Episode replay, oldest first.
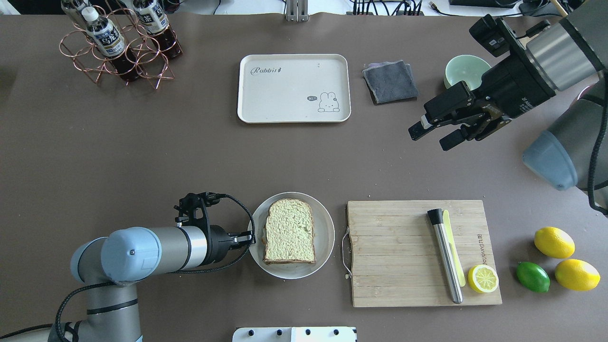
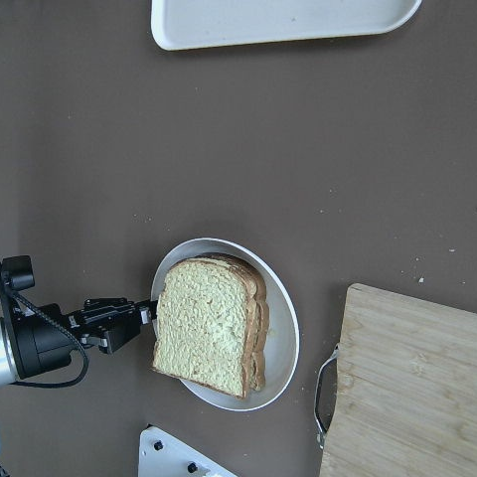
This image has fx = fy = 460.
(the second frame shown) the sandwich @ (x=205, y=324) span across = 0.13 m
